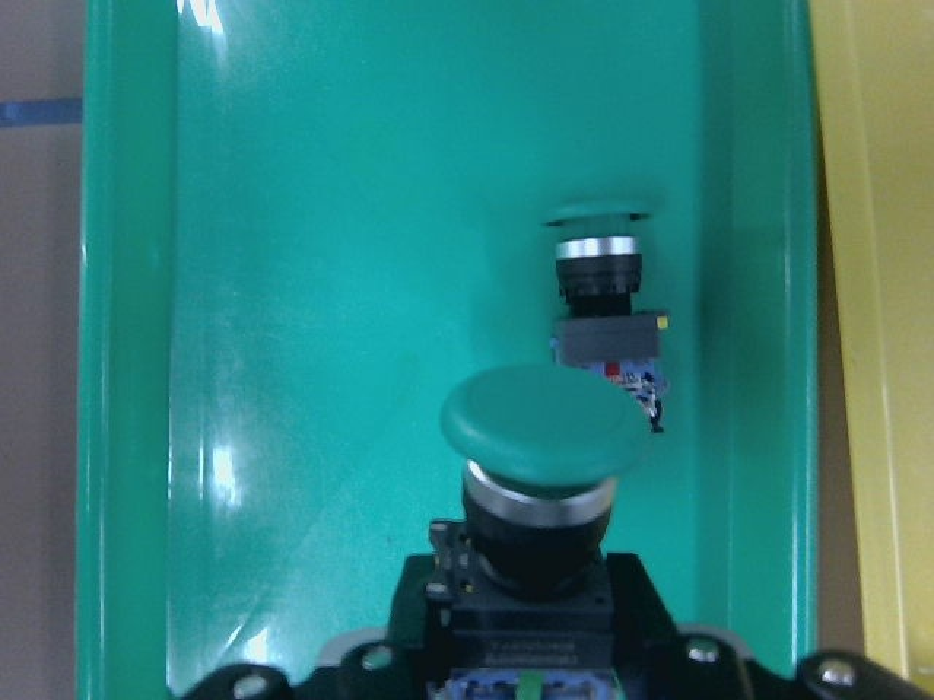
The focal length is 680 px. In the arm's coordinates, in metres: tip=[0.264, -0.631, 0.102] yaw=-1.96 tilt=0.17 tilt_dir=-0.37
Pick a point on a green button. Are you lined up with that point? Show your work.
Green button: pixel (536, 423)
Spot straight below the gripper: (504, 518)
Gap right in the picture ≈ 0.002 m
Gap up in the picture ≈ 0.042 m
Picture right, in the arm's axes = (cos(yaw), sin(yaw)) = (cos(-1.96), sin(-1.96)) = (-0.379, -0.925)
Picture up, in the arm's axes = (-sin(yaw), cos(yaw)) = (0.925, -0.379)
Move = gap right × picture right + gap up × picture up = 0.002 × (-0.379, -0.925) + 0.042 × (0.925, -0.379) = (0.038, -0.018) m
Target = tip + move = (0.264, -0.631) + (0.038, -0.018) = (0.302, -0.649) m
Distance to move = √(0.038² + (-0.018)²) = 0.042 m
Lined up (within 0.02 m)? 0.042 ≥ 0.02, so no
